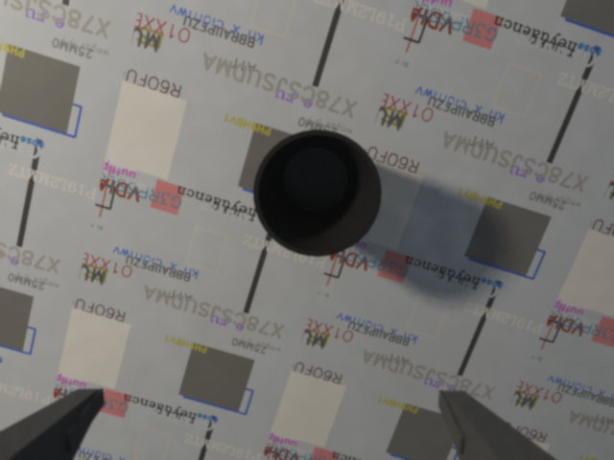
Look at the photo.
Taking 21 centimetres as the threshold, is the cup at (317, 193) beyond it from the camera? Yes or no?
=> Yes.
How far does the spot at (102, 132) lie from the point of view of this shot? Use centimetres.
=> 35.2 centimetres.
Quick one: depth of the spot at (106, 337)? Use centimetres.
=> 38.7 centimetres.
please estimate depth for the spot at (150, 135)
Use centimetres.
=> 35.2 centimetres.
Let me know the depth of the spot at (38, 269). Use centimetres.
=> 37.5 centimetres.
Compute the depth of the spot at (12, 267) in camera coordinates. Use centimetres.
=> 37.4 centimetres.
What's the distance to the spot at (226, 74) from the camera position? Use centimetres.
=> 34.3 centimetres.
